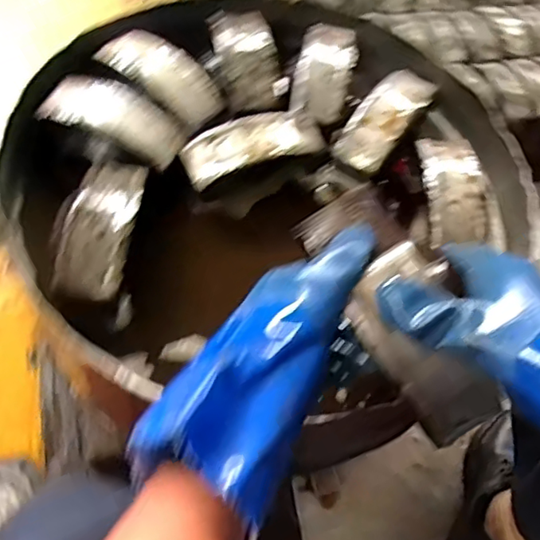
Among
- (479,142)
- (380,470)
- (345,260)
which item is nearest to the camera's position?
(345,260)

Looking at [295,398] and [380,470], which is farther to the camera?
[380,470]

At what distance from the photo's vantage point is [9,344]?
0.932 meters

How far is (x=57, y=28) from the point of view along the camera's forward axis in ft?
4.100

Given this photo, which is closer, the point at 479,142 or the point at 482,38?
the point at 479,142

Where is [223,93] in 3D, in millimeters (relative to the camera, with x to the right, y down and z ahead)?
(-57, -214, 701)

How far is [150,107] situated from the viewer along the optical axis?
0.664 metres

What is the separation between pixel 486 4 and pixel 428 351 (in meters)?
1.120

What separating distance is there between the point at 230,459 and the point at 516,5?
50.74 inches

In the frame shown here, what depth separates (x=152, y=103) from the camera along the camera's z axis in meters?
0.667

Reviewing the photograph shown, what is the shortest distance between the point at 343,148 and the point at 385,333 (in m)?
0.365

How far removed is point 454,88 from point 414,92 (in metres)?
0.068

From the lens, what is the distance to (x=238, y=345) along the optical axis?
330 mm

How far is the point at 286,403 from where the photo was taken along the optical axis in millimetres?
324

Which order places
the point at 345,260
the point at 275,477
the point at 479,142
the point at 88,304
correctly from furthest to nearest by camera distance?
the point at 479,142
the point at 88,304
the point at 345,260
the point at 275,477

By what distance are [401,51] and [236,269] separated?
1.239 ft

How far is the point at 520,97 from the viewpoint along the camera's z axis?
3.592 ft

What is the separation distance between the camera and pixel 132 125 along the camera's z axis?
0.647 meters

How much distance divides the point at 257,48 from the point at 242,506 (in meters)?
0.588

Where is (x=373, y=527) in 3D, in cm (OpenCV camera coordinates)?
(14.7, 36.7, 82.3)

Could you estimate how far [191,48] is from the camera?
28.11 inches

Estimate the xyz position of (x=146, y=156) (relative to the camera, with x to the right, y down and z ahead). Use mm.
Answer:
(-138, -126, 643)
